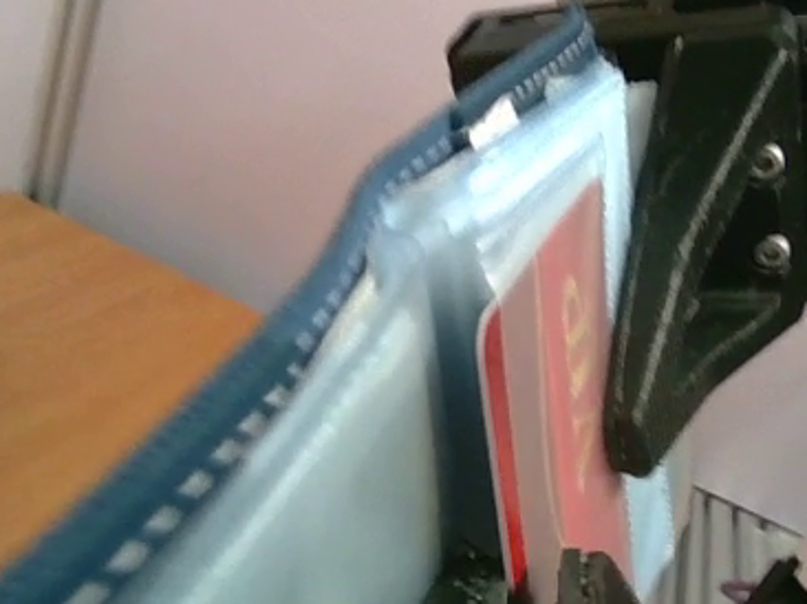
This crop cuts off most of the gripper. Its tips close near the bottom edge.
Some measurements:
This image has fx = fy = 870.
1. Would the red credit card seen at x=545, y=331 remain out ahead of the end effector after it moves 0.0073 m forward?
Yes
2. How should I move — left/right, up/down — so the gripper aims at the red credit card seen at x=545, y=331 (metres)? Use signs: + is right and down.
+0.001, -0.024
